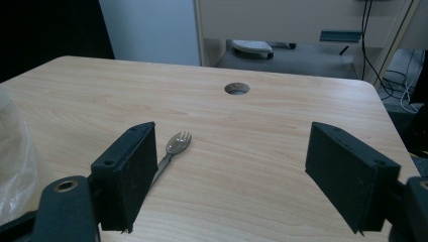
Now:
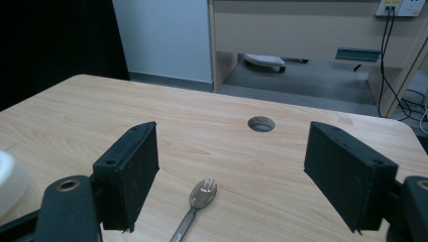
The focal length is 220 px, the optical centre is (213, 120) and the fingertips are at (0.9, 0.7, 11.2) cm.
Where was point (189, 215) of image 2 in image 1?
[164, 160]
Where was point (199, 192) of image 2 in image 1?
[175, 141]
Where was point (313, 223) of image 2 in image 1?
[277, 161]
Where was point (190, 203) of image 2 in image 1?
[166, 150]
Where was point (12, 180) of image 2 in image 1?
out of view
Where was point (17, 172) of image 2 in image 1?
out of view
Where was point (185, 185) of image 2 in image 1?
[162, 138]
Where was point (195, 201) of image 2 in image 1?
[171, 148]
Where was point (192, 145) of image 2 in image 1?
[171, 108]
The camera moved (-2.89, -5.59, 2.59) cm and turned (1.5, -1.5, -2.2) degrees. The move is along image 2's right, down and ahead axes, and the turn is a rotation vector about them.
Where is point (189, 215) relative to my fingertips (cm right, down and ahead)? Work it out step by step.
Match in image 1: (164, 160)
Lens distortion: small
Without the rotation = (164, 160) rotated by (-1.5, 1.5, 2.2) degrees = (168, 164)
Parallax in y = 164 - 215 = -51 px
Pixels from centre = 164 - 120 = 44 px
Depth = (focal length · move down - pixels from centre · move ahead) / parallax = (220 · (-5.59) - 44 · 2.59) / (-51) = (-1229.8 - 113.96) / (-51) = -1343.76 / (-51) = 26.3 cm
Right of the camera = (x - centre x) · depth / focal length = (189 - 213) · 26.3 / 220 = -2.9 cm
Down from the camera = (y - centre y) · depth / focal length = (215 - 120) · 26.3 / 220 = 11.4 cm
Offset = (right, down, depth) - fingertips = (-2.9, 11.4, 26.3) - (0.9, 0.7, 11.2) = (-3.8, 10.7, 15.1) cm
Would closing now pinch that exact spot? no
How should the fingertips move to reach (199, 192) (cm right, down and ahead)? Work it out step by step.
Match in image 1: (175, 141)
Lens distortion: small
Without the rotation = (175, 141) rotated by (-1.5, 1.5, 2.2) degrees = (180, 145)
Parallax in y = 145 - 192 = -47 px
Pixels from centre = 145 - 120 = 25 px
Depth = (focal length · move down - pixels from centre · move ahead) / parallax = (220 · (-5.59) - 25 · 2.59) / (-47) = (-1229.8 - 64.75) / (-47) = -1294.55 / (-47) = 27.5 cm
Right of the camera = (x - centre x) · depth / focal length = (199 - 213) · 27.5 / 220 = -1.8 cm
Down from the camera = (y - centre y) · depth / focal length = (192 - 120) · 27.5 / 220 = 9.0 cm
Offset = (right, down, depth) - fingertips = (-1.8, 9.0, 27.5) - (0.9, 0.7, 11.2) = (-2.7, 8.3, 16.3) cm
Would closing now pinch that exact spot? no
